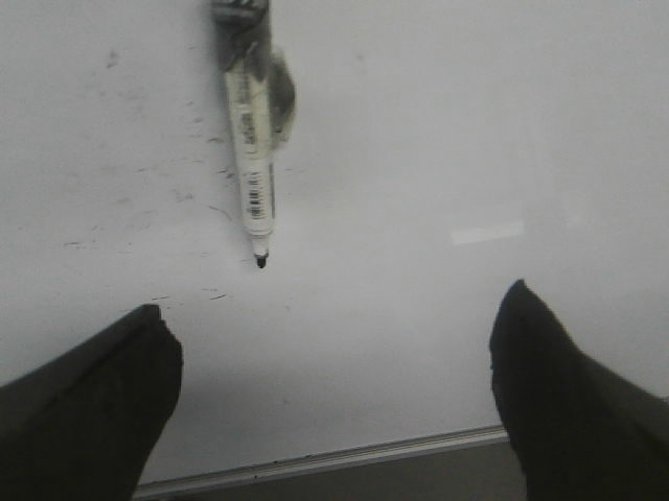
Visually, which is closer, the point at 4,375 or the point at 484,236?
the point at 484,236

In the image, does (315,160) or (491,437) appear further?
(491,437)

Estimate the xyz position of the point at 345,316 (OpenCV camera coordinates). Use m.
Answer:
(0.006, 0.049, 0.286)

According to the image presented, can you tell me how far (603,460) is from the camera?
77 mm

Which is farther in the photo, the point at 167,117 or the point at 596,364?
the point at 167,117

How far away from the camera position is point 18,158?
228 mm

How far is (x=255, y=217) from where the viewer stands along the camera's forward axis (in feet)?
0.738

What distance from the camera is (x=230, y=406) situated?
0.314 metres

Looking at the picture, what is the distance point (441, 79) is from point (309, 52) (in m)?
0.058

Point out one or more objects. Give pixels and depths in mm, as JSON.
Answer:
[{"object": "marker", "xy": [251, 158], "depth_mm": 210}]

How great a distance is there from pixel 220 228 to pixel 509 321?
0.567 feet

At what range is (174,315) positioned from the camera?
0.913 feet

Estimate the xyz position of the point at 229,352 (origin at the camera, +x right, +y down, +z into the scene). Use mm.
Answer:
(-60, 70, 294)

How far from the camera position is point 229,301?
27.6cm

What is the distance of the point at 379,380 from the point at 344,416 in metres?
0.034

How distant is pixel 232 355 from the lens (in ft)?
0.969

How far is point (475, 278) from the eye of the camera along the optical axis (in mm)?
279
